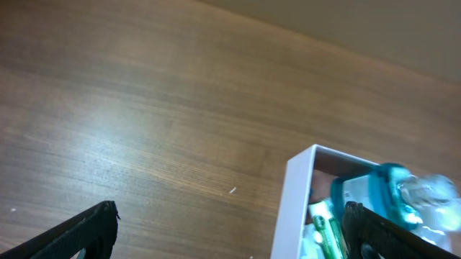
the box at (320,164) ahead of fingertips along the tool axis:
23.6 centimeters.
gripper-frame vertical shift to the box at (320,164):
13.8 centimeters down.
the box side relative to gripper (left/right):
Right.
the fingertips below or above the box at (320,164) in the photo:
Below.
